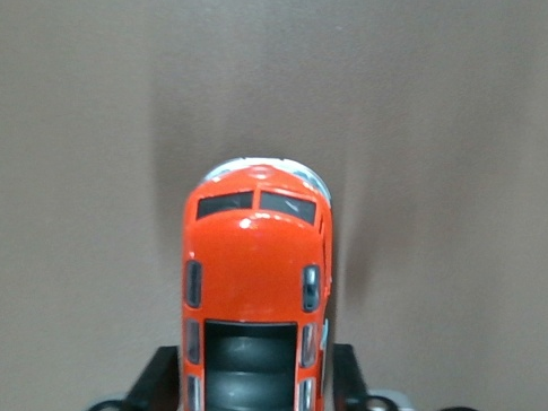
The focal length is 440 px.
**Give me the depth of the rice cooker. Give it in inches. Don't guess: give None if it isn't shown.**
None

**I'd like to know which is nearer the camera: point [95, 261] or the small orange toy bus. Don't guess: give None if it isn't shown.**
the small orange toy bus

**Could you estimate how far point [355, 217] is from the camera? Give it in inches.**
around 6.8 inches

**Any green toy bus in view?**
no

